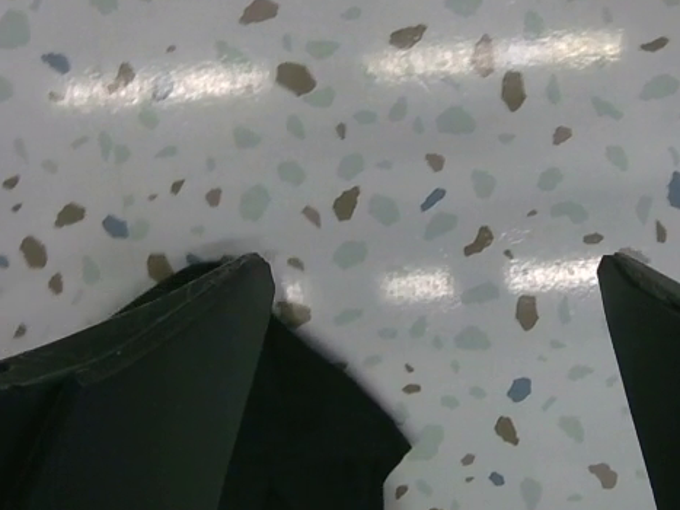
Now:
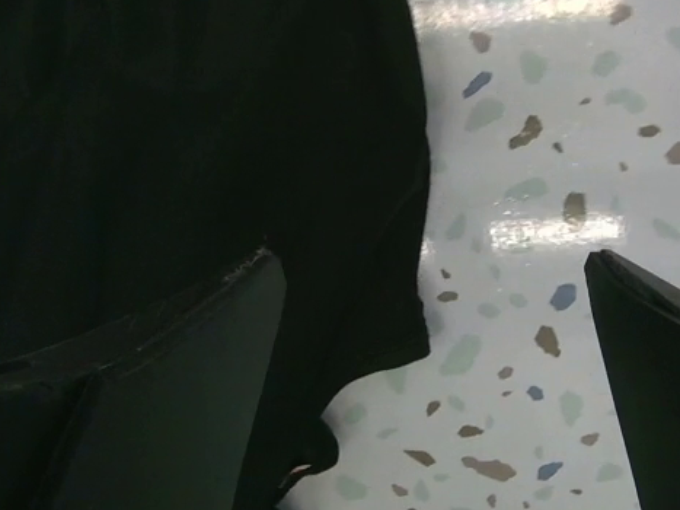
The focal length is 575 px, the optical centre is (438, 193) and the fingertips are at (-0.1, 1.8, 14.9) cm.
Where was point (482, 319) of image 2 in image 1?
[445, 410]
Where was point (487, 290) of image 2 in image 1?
[448, 383]
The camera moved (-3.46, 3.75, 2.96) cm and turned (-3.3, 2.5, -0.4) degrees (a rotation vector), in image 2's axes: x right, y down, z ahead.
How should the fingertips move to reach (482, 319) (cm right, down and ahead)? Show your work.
Same point in image 1: (445, 410)
Lens distortion: small
Without the rotation = (445, 410) rotated by (3.3, -2.5, 0.4) degrees = (419, 373)
Shift in x = 419 - 482 = -63 px
Pixels from centre = 419 - 438 = -19 px
Depth = (focal length × move right - pixels from centre × move ahead) / shift = (575 × (-3.46) - (-19) × 2.96) / (-63) = (-1989.5 - (-56.24)) / (-63) = -1933.26 / (-63) = 30.7 cm
Right of the camera = (x - centre x) × depth / focal length = (482 - 438) × 30.7 / 575 = 2.3 cm
Down from the camera = (y - centre y) × depth / focal length = (319 - 193) × 30.7 / 575 = 6.7 cm
Offset = (right, down, depth) - fingertips = (2.3, 6.7, 30.7) - (-0.1, 1.8, 14.9) = (2.4, 4.9, 15.8) cm
Between the fingers? no
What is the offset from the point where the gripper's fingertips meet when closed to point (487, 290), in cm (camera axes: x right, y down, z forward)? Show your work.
Same point in image 1: (448, 383)
Lens distortion: small
Without the rotation = (448, 383) rotated by (3.3, -2.5, 0.4) degrees = (422, 347)
Shift in x = 422 - 487 = -65 px
Pixels from centre = 422 - 438 = -16 px
Depth = (focal length × move right - pixels from centre × move ahead) / shift = (575 × (-3.46) - (-16) × 2.96) / (-65) = (-1989.5 - (-47.36)) / (-65) = -1942.14 / (-65) = 29.9 cm
Right of the camera = (x - centre x) × depth / focal length = (487 - 438) × 29.9 / 575 = 2.5 cm
Down from the camera = (y - centre y) × depth / focal length = (290 - 193) × 29.9 / 575 = 5.0 cm
Offset = (right, down, depth) - fingertips = (2.5, 5.0, 29.9) - (-0.1, 1.8, 14.9) = (2.6, 3.2, 15.0) cm
Between the fingers? no
